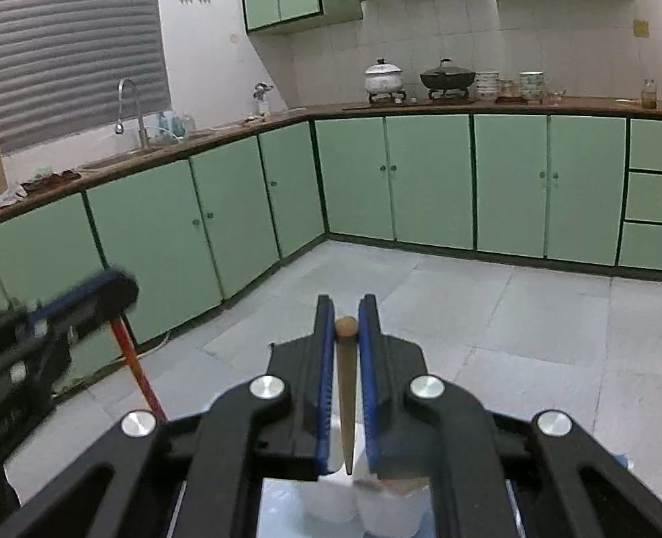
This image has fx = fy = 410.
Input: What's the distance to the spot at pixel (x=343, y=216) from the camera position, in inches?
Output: 95.3
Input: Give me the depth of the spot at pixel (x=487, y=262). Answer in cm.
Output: 198.5
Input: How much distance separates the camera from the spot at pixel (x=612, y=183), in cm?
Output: 144.2
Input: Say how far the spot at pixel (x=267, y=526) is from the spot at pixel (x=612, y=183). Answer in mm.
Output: 1759
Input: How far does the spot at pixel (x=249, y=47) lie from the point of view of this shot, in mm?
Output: 2409
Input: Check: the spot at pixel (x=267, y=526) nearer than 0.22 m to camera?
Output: No.
